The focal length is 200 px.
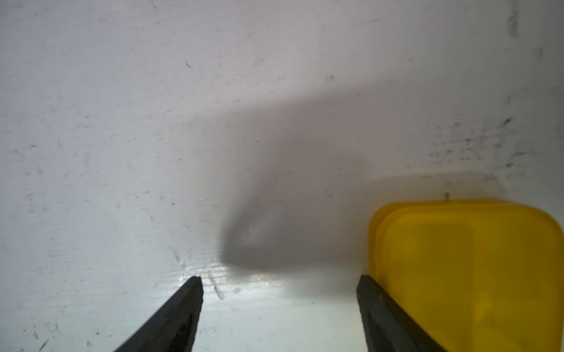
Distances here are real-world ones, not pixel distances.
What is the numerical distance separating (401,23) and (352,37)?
2.3 centimetres

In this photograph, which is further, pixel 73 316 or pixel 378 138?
pixel 73 316

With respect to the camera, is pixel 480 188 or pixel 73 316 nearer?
pixel 480 188

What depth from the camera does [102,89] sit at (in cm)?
10.3

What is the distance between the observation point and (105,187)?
0.108 meters

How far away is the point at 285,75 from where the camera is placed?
0.316ft

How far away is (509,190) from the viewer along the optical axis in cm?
9.5

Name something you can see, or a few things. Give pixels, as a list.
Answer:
- shut orange pillbox (470, 274)

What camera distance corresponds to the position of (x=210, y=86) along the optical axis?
9.9cm

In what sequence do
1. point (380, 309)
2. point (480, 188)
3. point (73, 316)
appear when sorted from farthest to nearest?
point (73, 316) → point (480, 188) → point (380, 309)

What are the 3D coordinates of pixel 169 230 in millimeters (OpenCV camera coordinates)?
(-61, 29, 109)

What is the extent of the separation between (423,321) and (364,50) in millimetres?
126

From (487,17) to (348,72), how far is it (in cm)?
6.3

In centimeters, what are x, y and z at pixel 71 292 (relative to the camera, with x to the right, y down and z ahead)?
(-12.4, 6.6, 11.7)

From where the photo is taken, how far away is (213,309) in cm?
11.3

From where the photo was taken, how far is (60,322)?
120mm

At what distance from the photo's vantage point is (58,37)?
10.2 centimetres

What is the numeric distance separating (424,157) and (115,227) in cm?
16.6
